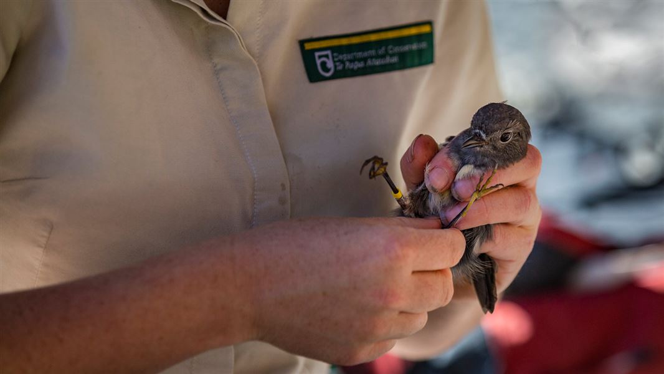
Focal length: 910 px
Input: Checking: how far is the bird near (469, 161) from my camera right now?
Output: approx. 52.7 centimeters
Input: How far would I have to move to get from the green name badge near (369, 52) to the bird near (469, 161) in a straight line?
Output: approx. 8.7 centimeters
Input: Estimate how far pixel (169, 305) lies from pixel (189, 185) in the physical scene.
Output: approx. 8.9 centimeters
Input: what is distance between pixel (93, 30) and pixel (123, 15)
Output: approx. 1.8 centimeters
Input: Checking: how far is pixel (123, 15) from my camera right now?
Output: approx. 46.4 centimeters
